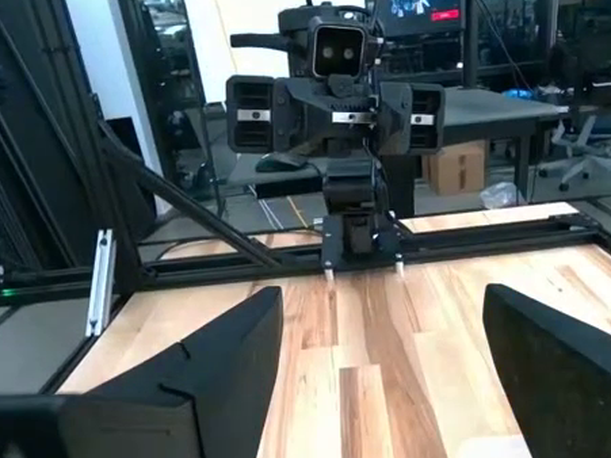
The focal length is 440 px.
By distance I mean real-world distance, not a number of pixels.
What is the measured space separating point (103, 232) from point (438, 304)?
1.599 feet

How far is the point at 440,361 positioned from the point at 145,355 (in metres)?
0.35

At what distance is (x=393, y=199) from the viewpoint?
1018 millimetres

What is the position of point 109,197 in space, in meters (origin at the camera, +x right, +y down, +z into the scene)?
(-0.276, -0.045, 0.648)

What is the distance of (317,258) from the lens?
691 millimetres

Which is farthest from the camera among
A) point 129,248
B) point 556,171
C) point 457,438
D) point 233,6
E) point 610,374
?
point 556,171

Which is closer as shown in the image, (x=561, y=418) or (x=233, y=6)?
(x=561, y=418)

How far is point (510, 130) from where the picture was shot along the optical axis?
0.97 metres

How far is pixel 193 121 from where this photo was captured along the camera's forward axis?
366.9 cm

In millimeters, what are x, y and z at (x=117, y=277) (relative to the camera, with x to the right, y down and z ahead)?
(-285, 73, 698)

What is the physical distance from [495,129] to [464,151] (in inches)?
91.51

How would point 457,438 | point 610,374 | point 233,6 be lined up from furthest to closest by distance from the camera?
point 233,6 > point 457,438 > point 610,374

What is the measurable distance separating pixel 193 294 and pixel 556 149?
330.9 centimetres

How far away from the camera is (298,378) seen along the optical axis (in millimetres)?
470

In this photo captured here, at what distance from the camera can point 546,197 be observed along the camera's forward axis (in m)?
2.95

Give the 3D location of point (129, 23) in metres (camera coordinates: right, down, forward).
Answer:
(-1.287, -1.513, 3.331)

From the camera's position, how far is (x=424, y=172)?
11.226 feet

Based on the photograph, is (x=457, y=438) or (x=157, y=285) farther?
(x=157, y=285)

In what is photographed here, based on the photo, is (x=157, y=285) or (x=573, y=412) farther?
(x=157, y=285)

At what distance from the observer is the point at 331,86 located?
14.29 inches

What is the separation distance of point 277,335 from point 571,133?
3651 mm

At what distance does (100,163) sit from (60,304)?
0.835 feet

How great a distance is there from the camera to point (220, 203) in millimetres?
3339
